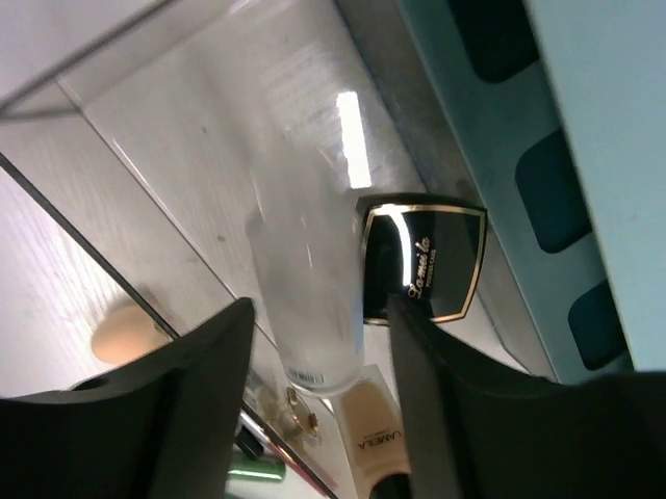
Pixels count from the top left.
In the frame, are the gripper jaws left or right of the shiny black square compact near (421, 260)?
=> Left
If a person nudged the beige tube near (368, 437) into line with the gripper, toward which side of the image would they nudge it?
=> Left
Tell me if the shiny black square compact near (421, 260) is up or down from the beige tube near (368, 437) in this photo.
=> Up
